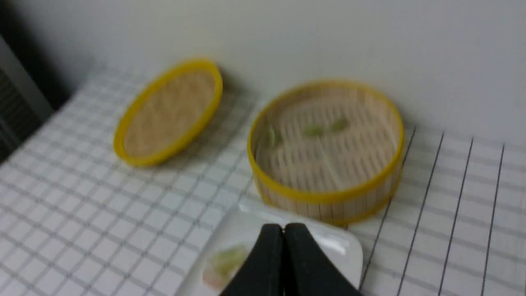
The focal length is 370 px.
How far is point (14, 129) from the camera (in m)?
1.07
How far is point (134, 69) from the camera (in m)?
1.02
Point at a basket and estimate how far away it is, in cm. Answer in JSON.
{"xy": [328, 197], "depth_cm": 53.9}
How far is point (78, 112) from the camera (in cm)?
95.4
